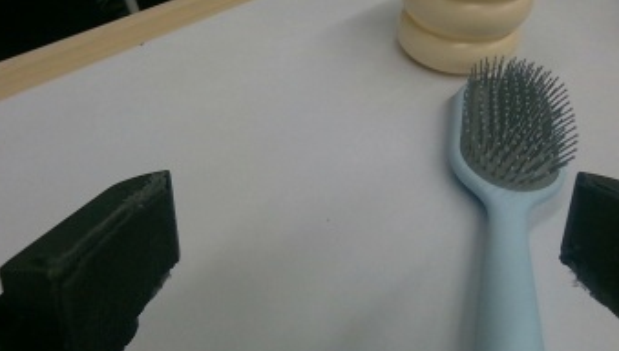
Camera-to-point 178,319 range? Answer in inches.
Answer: 8.2 in
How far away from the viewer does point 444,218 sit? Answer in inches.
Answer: 9.4 in
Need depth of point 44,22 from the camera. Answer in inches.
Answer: 52.5 in
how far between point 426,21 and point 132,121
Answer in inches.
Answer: 9.2 in
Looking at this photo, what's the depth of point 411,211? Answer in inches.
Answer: 9.6 in
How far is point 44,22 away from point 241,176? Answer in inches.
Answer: 56.8 in
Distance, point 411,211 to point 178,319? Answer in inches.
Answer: 5.7 in
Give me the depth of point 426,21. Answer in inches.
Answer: 11.5 in
